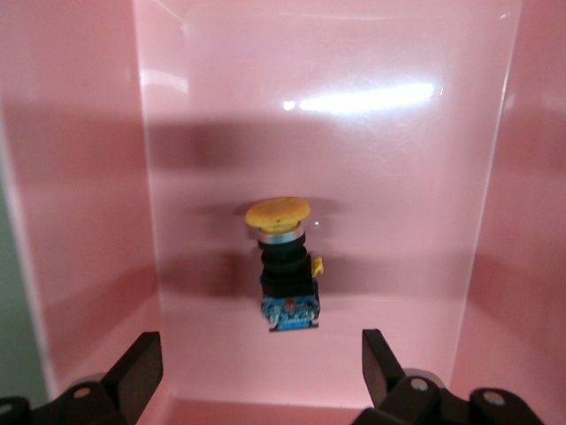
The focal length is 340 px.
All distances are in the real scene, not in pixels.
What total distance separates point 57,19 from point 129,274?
0.14 meters

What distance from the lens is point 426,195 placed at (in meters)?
0.22

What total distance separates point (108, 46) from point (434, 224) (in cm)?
21.7

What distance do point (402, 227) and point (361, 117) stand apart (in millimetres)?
76

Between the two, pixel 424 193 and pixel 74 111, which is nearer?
pixel 74 111

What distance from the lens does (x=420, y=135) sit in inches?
8.19

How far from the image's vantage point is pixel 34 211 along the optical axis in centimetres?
13.6

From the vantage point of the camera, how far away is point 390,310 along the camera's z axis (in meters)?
0.24

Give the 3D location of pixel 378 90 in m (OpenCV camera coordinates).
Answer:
(0.055, -0.073, 0.202)

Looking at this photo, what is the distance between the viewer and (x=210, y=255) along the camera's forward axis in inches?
9.34

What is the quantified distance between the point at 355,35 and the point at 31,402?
366 millimetres

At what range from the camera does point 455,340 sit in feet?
0.81

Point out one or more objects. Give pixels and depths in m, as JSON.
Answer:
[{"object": "button", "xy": [283, 266], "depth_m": 0.206}, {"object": "tray floor", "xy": [388, 177], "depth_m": 0.216}]

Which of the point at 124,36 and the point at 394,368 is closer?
the point at 394,368

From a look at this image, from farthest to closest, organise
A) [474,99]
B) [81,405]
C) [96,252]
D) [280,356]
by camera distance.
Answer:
[280,356] → [474,99] → [96,252] → [81,405]

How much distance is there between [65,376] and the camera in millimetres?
159

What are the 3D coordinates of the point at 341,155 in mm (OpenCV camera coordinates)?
(36, -37, 214)

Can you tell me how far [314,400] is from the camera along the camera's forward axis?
0.27m
